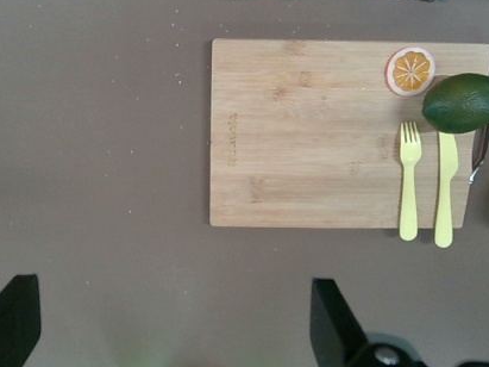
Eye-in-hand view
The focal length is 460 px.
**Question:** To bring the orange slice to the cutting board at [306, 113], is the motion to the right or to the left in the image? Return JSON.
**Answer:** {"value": "left"}

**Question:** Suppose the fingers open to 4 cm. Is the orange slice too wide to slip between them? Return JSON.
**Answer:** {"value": true}

